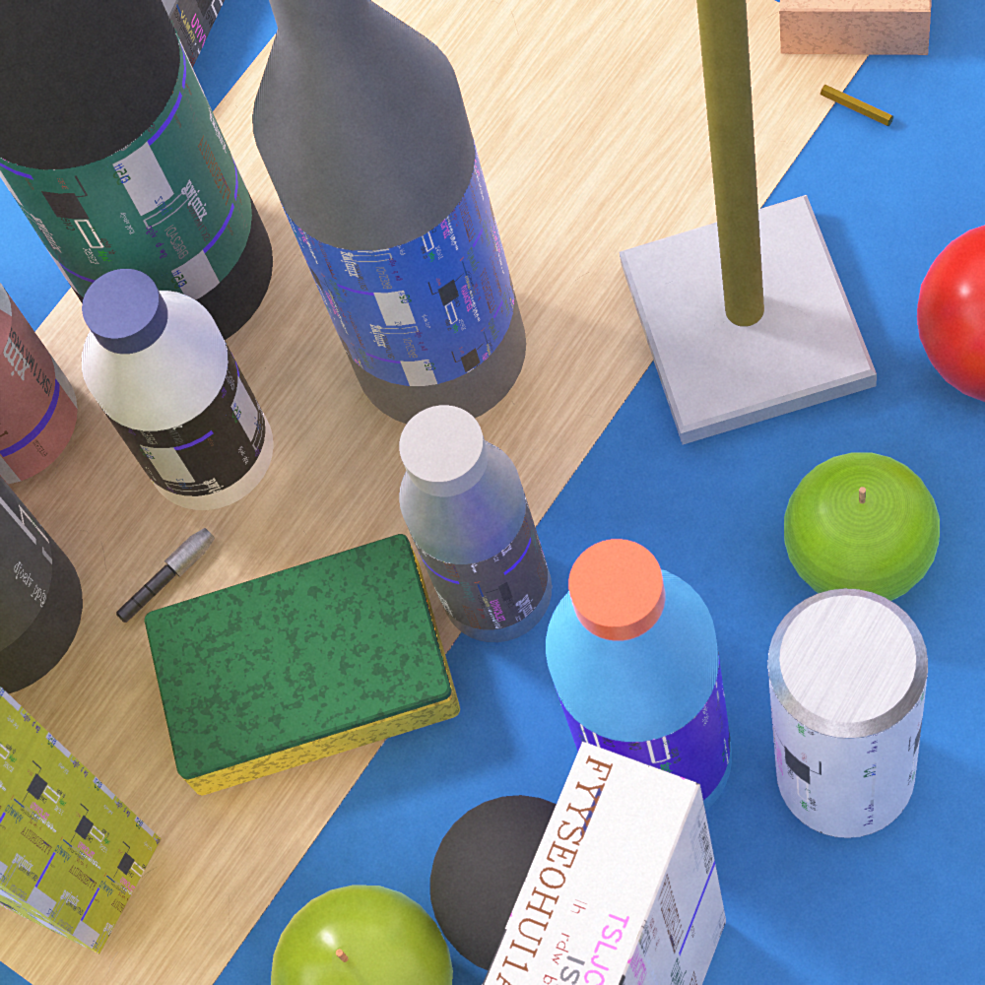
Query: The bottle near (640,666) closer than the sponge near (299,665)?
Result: Yes
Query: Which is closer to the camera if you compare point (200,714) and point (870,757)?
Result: point (870,757)
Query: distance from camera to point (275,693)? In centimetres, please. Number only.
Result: 86.6
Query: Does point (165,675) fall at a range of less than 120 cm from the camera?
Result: Yes
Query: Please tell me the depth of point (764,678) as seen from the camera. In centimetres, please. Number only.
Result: 87.2
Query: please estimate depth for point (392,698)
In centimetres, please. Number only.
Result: 85.8
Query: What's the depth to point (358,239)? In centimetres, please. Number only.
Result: 79.5
